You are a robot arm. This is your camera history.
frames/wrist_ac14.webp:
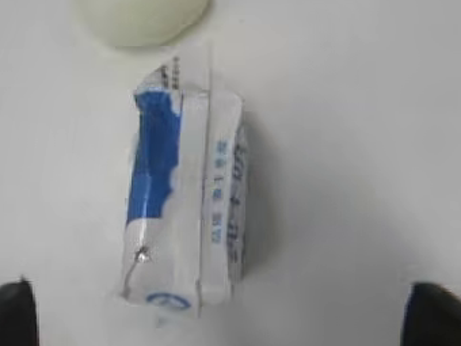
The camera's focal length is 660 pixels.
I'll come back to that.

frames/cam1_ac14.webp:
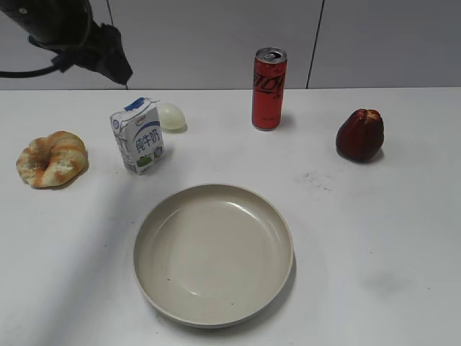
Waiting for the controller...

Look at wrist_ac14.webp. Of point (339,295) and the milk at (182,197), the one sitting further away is point (339,295).
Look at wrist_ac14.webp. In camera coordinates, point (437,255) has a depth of 31 cm.
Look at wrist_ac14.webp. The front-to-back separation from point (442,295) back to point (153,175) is 9 cm.
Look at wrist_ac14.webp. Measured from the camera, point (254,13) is 32 cm away.
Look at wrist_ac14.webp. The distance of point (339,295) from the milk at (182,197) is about 13 cm.
